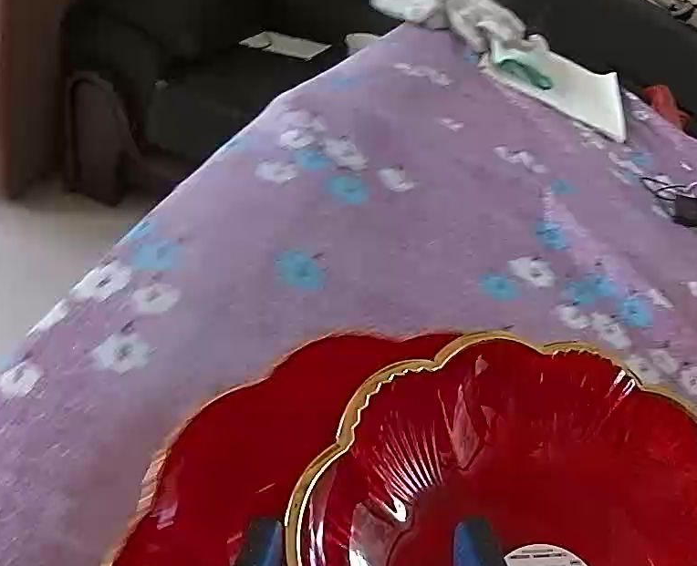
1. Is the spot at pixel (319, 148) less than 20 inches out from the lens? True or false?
True.
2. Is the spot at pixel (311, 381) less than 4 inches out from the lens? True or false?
False.
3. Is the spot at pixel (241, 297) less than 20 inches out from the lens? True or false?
True.
